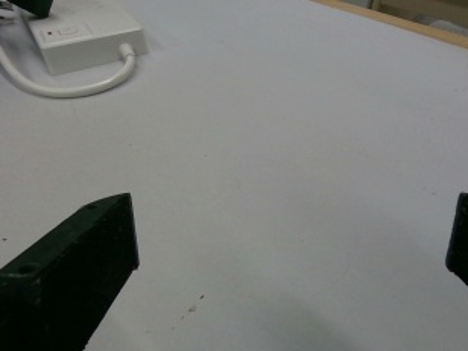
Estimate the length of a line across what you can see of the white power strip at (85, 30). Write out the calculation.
Real size ≈ 8.3 cm
Opposite edges: (36, 43), (132, 19)
Apparent size = sqrt((132 - 36)^2 + (43 - 19)^2) = 99 px
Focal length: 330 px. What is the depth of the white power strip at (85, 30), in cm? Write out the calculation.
Depth = focal length * real size / apparent size = 330 * 8.3 / 99 = 27.7 cm
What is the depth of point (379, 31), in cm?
37.2
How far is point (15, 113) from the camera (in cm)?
23.9
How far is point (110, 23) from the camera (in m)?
0.300
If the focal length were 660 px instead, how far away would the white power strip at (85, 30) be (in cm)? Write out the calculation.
Depth = focal length * real size / apparent size = 660 * 8.3 / 99 = 55.3 cm
